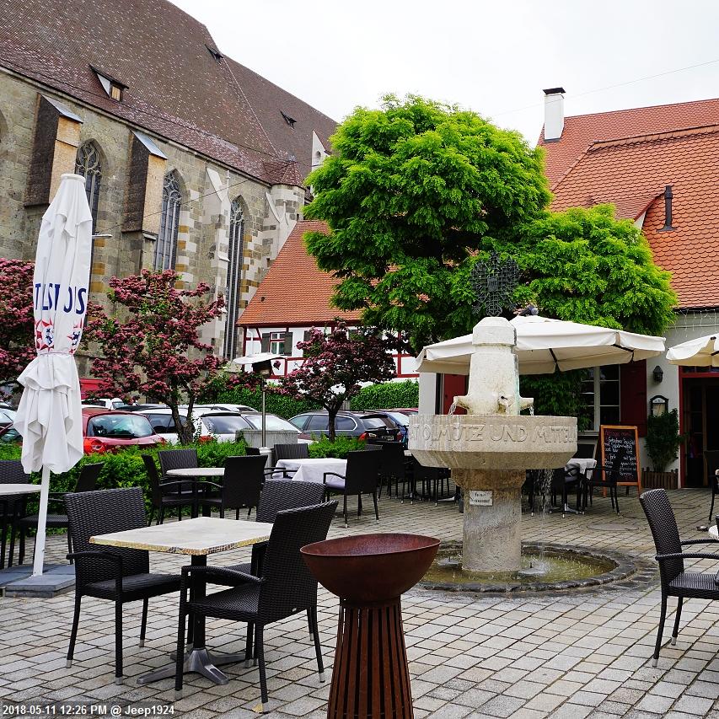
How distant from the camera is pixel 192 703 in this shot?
13.0ft

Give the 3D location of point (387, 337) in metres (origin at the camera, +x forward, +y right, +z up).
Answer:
(16.12, 0.59, 0.46)

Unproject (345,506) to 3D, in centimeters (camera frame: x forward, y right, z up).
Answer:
(1034, -19, -198)

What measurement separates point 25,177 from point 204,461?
2033 centimetres

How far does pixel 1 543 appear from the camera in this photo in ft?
24.6

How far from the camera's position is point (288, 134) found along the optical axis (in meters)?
43.3

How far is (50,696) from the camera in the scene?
4.03m

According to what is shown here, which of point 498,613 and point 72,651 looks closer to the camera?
point 72,651

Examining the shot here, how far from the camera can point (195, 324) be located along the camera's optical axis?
1447 cm

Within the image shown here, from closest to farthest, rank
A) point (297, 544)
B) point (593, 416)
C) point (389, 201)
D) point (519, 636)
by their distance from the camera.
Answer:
point (297, 544) → point (519, 636) → point (389, 201) → point (593, 416)

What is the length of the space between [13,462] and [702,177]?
55.2 feet

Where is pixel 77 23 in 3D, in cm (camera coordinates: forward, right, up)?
(3091, -1137, 1359)

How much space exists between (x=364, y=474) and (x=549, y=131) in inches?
752

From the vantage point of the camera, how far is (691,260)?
16766 mm

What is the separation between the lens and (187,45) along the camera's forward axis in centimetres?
3728

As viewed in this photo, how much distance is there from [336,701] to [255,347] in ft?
96.7

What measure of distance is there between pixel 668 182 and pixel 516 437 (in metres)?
14.7

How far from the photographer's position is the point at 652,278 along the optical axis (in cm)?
1355

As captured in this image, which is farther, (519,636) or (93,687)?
(519,636)

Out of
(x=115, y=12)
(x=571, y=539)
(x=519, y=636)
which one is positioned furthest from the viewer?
(x=115, y=12)

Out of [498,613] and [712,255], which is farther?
[712,255]

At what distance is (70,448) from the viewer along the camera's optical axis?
21.8ft

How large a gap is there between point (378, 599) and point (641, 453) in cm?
1374
